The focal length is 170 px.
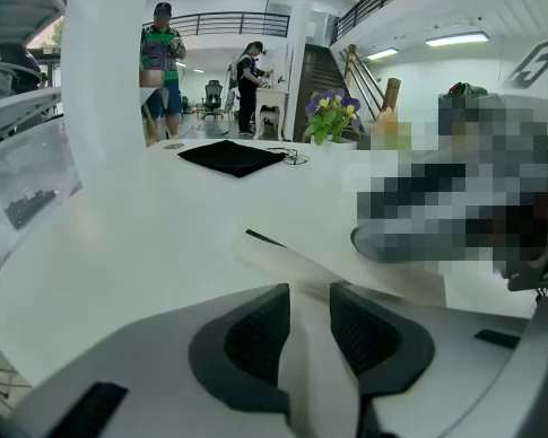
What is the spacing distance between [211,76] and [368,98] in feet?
14.911

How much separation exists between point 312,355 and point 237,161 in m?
0.309

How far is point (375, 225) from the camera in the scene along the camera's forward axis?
86mm

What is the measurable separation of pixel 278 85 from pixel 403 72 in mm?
2912

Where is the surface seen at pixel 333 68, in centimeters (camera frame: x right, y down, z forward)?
(131.5, -367.0, 306.1)

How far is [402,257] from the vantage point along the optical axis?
0.262ft

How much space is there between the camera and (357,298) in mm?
84

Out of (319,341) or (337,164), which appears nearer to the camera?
(319,341)

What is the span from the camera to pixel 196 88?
426.7 cm

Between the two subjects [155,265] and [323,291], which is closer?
[323,291]

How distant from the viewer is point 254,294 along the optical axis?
0.100 meters

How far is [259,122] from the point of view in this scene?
7.352 feet

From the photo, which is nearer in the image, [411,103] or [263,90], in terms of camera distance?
[263,90]

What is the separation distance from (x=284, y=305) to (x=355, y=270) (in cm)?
6.9

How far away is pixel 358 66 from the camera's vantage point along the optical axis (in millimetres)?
2471

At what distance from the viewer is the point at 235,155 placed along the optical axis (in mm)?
350

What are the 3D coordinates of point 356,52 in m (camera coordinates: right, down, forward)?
(1.814, -4.015, 2.678)

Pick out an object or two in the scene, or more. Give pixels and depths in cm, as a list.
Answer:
- case (296, 262): 13.4 cm
